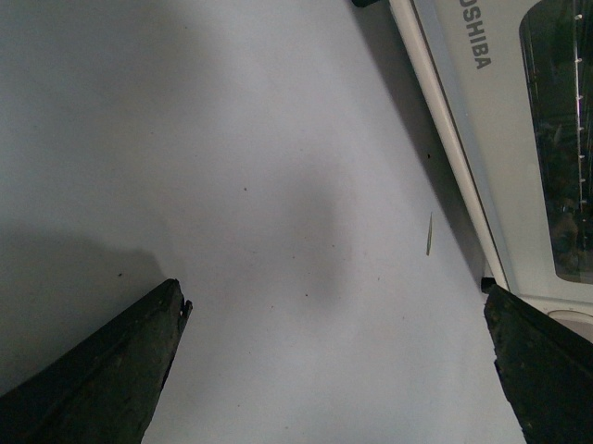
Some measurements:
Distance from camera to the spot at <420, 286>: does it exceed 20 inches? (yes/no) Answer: no
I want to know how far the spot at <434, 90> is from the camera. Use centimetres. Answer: It's roughly 17.6 centimetres from the lens.
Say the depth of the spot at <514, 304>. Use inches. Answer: Roughly 3.4 inches from the viewpoint.
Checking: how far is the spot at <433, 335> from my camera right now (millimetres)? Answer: Around 269 millimetres.
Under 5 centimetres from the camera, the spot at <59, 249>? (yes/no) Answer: no
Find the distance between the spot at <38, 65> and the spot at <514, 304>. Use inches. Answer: It comes to 4.7 inches.
